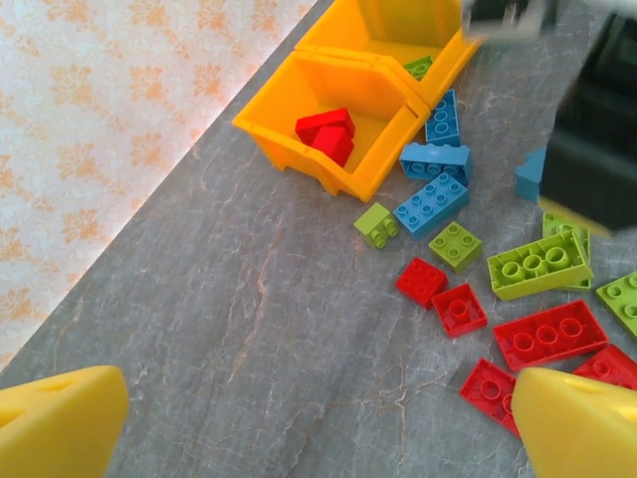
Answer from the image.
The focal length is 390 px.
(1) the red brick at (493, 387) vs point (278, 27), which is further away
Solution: Point (278, 27) lies farther out.
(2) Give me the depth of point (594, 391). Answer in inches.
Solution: It's roughly 3.0 in from the lens.
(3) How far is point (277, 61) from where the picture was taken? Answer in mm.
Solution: The depth is 624 mm.
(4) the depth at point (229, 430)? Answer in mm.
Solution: 359 mm, roughly.
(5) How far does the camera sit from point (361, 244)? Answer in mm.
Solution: Point (361, 244) sits about 394 mm away.
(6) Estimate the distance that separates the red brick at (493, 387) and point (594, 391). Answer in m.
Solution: I'd say 0.225 m.
